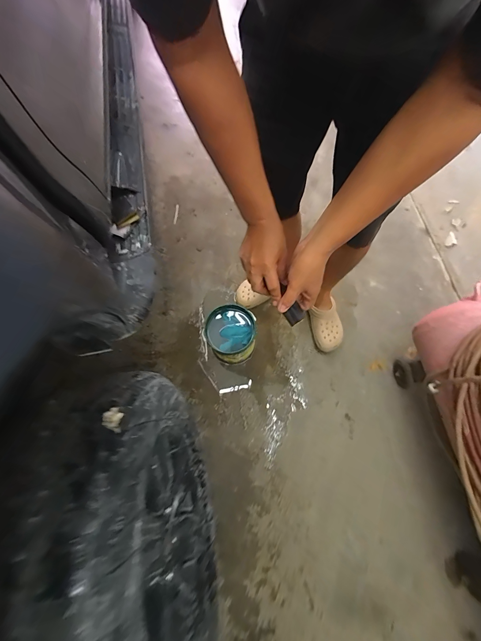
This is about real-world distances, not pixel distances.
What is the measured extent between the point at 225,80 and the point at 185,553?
94.9 cm

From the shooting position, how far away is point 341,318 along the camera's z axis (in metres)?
1.137

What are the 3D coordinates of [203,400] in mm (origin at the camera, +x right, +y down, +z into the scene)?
(-138, 300, 1056)

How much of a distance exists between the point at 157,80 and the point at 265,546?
221.3cm

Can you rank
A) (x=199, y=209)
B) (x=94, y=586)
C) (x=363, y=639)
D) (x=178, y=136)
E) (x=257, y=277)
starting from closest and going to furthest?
(x=94, y=586)
(x=257, y=277)
(x=363, y=639)
(x=199, y=209)
(x=178, y=136)

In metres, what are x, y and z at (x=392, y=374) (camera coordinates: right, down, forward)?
(0.558, 0.198, 1.033)

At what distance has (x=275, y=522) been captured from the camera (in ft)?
3.038

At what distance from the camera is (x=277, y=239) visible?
0.489 meters

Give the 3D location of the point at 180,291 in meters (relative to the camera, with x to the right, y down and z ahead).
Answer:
(-0.256, -0.126, 1.206)

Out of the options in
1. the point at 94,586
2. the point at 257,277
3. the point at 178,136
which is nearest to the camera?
the point at 94,586

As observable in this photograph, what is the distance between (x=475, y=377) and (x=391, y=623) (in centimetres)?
79.2

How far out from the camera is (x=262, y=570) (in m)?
0.885

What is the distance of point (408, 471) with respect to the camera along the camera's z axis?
3.057 ft

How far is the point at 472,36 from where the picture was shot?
0.856ft

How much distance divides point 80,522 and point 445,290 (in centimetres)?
139.7

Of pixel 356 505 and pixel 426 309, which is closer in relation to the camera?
pixel 356 505

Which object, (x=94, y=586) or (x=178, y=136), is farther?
(x=178, y=136)

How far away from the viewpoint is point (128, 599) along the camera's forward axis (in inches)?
13.21

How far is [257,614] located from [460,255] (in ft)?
4.701

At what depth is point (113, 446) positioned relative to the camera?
41.8cm

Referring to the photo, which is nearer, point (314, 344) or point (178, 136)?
point (314, 344)

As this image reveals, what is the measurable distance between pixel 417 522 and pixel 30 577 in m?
1.053

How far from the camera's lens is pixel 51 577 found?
30.8cm
